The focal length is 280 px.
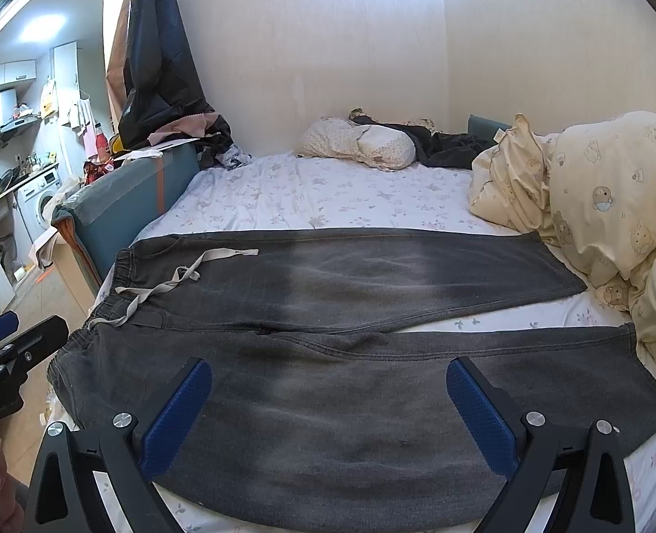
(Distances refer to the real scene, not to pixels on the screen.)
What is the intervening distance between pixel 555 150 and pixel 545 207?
0.459 ft

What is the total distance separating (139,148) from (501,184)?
1160mm

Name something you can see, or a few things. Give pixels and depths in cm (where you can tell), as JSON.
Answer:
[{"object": "cream duvet", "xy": [617, 212]}, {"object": "pillow", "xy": [364, 143], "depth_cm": 108.4}, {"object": "floral sheet", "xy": [318, 189], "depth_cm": 85.2}]

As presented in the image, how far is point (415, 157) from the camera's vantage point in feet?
3.60

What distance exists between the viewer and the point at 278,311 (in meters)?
0.41

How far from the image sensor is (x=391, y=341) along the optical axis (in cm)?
35.5

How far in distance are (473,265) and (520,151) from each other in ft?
1.08

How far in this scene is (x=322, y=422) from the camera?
0.871 ft

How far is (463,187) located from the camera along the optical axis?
2.813ft

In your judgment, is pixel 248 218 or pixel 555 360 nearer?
pixel 555 360

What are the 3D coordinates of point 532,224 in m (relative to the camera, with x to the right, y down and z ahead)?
(0.478, -0.105, 0.540)

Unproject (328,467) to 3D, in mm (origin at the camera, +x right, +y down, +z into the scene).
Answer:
(0, 190, 222)

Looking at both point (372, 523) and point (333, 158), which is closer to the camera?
point (372, 523)

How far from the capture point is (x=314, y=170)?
1.05 m

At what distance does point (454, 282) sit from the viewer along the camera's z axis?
44.0 centimetres

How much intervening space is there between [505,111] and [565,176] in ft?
3.19

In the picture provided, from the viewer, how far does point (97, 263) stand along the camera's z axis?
0.44 metres

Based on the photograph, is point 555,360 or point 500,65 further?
point 500,65
